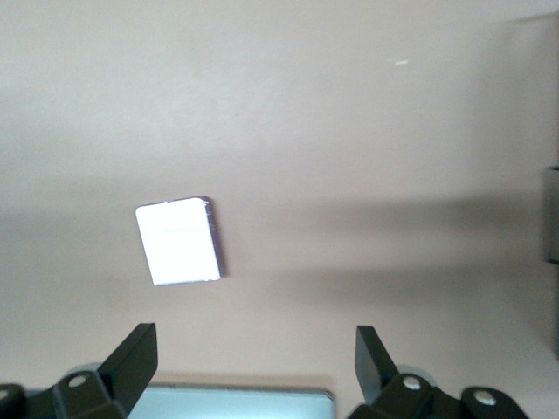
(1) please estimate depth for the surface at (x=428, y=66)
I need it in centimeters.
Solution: That's 29.9 centimetres.
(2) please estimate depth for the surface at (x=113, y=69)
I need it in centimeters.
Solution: That's 33.1 centimetres.
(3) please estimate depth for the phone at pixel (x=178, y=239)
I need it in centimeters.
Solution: That's 35.2 centimetres.
